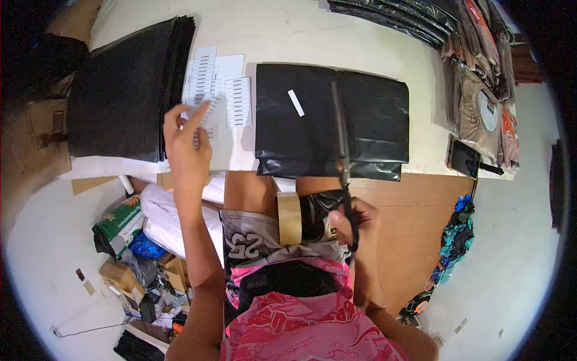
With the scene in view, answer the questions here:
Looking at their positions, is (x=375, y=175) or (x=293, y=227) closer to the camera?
(x=375, y=175)

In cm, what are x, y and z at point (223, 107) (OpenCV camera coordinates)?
(-10.0, -13.8, 28.8)

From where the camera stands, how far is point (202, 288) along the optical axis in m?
0.289

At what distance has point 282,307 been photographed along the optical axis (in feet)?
0.888

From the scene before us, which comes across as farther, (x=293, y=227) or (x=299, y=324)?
(x=293, y=227)

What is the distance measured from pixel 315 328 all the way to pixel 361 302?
0.176 meters

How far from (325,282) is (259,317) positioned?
23.1 cm

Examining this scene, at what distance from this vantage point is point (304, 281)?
404 mm

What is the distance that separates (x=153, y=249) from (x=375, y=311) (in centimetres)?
153.3

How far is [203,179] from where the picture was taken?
0.259 meters

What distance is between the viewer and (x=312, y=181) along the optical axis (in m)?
0.440

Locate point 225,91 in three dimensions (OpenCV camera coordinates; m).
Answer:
(-0.097, -0.165, 0.280)

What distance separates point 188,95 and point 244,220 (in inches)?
11.31

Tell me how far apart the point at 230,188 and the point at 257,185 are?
61 mm

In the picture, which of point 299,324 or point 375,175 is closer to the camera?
point 299,324

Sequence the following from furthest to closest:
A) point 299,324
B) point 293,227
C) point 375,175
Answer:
point 293,227, point 375,175, point 299,324

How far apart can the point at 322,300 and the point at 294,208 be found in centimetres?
20.2

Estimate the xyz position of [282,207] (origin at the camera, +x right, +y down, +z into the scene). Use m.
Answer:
(0.001, 0.043, 0.399)

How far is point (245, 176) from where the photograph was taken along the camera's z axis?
40.0 cm

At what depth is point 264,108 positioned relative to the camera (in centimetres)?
27.4

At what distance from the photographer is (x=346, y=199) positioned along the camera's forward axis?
259 millimetres

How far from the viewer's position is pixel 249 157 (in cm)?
31.4

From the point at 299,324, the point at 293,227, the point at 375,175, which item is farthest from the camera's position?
the point at 293,227
